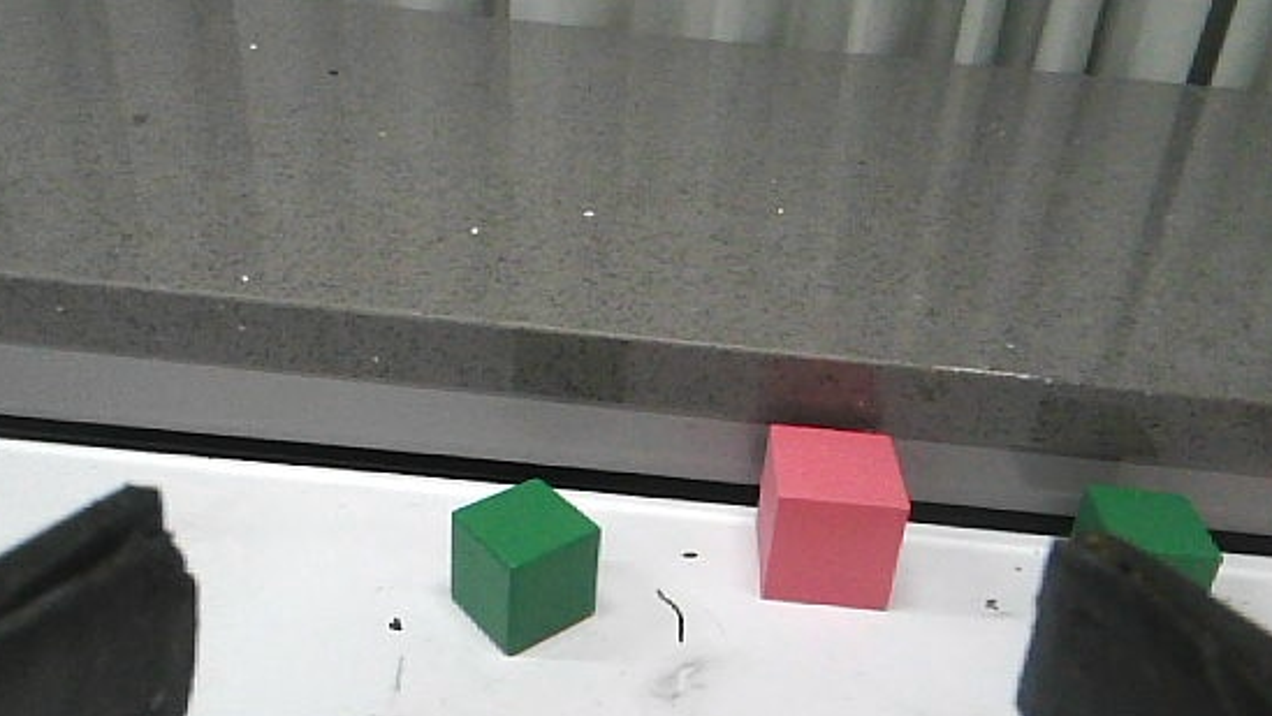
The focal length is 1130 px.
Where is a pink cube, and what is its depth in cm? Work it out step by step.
Location: (832, 492)
Edge pixels: (824, 604), (841, 431)
Apparent size = √((841 − 824)² + (604 − 431)²) = 174 px
Physical size ≈ 8.2 cm
Distance = focal length × physical size ÷ apparent size = 1130 × 8.2 ÷ 174 = 53.3 cm
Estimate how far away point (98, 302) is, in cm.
56.4
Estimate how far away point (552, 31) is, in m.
1.078
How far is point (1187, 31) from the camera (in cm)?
108.9
